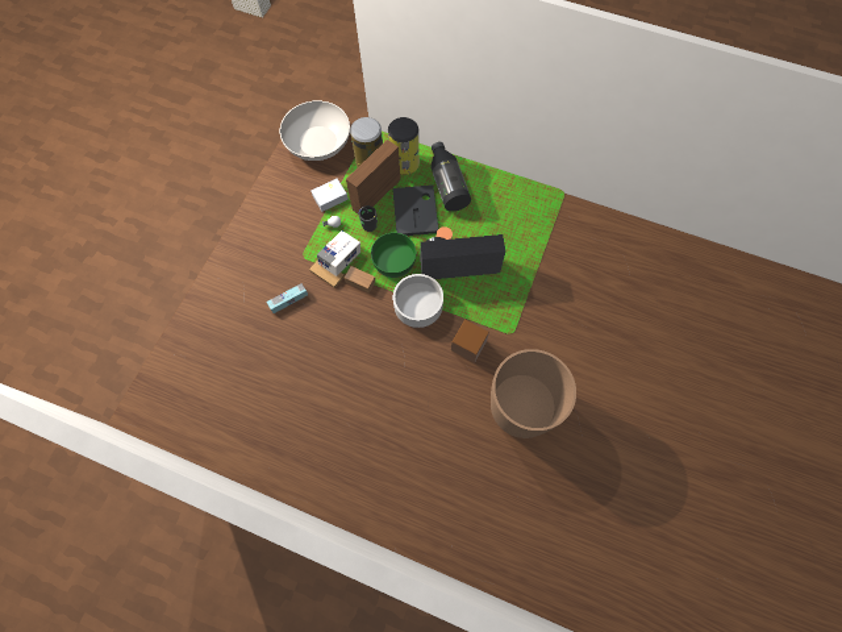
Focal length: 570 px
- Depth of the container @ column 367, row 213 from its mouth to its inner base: 1.7 inches
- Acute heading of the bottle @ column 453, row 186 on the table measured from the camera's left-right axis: 74 deg
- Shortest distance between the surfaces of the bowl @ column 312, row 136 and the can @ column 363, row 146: 1.1 inches
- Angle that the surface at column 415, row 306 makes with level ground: 0 deg
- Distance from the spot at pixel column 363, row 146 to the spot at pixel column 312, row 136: 7.9 inches
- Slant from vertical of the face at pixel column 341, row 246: 81 deg
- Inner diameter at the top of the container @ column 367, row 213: 1.3 inches
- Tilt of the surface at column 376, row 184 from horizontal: 90 deg
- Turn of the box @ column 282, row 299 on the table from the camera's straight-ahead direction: 60 deg
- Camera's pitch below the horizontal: 68 deg
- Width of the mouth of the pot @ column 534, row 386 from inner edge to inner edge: 5.4 inches
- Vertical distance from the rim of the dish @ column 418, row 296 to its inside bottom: 1.3 inches
